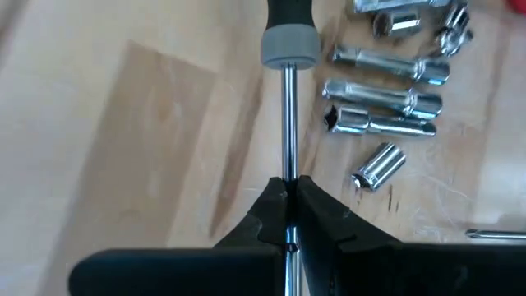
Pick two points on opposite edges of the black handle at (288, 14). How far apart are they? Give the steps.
Actual size ≈ 1.5 cm
Edge pixels: (269, 14), (311, 14)
Size in pixels = 311 - 269 = 42 px
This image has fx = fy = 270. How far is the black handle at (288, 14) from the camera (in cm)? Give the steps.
Depth = focal length × actual size / size in pixels = 270 × 1.5 / 42 = 9.6 cm
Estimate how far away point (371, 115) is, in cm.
14.3
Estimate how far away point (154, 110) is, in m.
0.122
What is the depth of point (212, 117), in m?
0.129
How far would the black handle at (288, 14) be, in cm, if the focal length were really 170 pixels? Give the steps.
Depth = focal length × actual size / size in pixels = 170 × 1.5 / 42 = 6.1 cm
